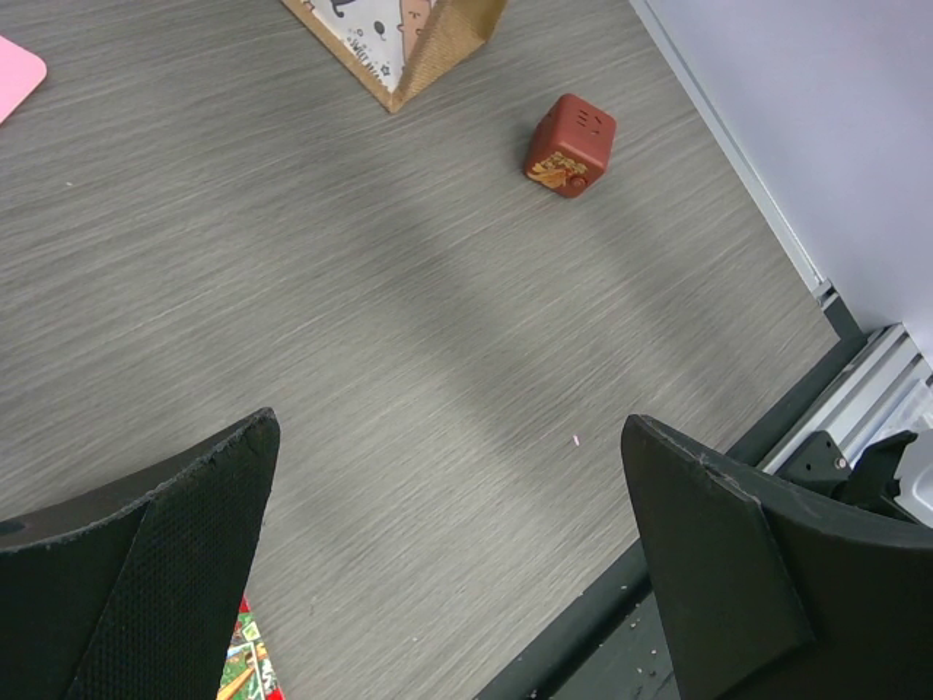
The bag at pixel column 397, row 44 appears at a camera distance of 45.3 centimetres.
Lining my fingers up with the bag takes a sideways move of 5.0 centimetres to the left.
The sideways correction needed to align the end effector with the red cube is 9.1 centimetres to the right.
